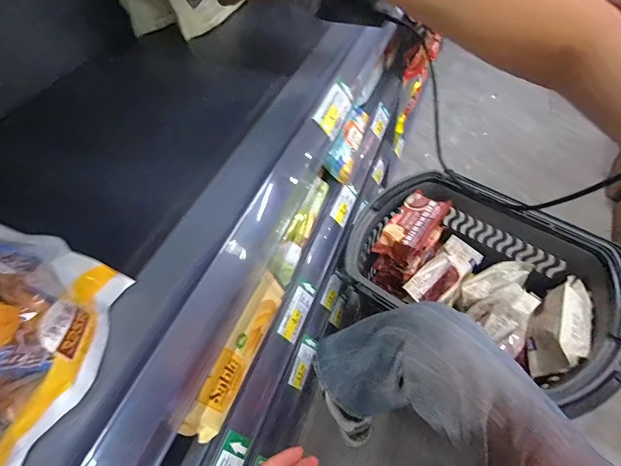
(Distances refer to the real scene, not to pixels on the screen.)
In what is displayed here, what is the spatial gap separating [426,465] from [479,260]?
1.543 feet

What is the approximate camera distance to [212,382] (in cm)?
36.2

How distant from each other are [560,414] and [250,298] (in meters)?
0.426

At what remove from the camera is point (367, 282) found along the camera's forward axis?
0.644 meters

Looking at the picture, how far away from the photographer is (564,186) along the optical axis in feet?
3.926

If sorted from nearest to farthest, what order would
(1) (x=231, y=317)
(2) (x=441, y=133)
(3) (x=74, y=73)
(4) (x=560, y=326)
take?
1. (1) (x=231, y=317)
2. (3) (x=74, y=73)
3. (4) (x=560, y=326)
4. (2) (x=441, y=133)

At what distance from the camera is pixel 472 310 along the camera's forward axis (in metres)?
0.705

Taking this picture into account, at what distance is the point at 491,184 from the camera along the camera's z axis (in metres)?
1.286

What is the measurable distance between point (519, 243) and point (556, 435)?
0.429 meters

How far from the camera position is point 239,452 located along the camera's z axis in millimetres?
398

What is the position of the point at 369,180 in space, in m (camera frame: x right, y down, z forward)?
(0.152, -0.136, 0.891)

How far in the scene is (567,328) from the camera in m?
0.591

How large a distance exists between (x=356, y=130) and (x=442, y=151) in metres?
0.876

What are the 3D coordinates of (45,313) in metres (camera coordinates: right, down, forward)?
(-0.147, 0.045, 0.193)

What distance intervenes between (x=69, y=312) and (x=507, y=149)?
1.447 meters

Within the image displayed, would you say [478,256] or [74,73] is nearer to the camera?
[74,73]

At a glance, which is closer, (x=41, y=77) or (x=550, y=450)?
(x=550, y=450)

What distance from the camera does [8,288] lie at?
0.609ft

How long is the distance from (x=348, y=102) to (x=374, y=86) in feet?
1.230

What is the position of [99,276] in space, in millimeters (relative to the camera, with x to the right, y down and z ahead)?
(-149, 31, 245)

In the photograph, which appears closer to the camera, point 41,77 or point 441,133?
point 41,77

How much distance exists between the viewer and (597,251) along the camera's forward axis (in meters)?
0.643

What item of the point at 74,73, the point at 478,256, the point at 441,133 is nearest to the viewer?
the point at 74,73
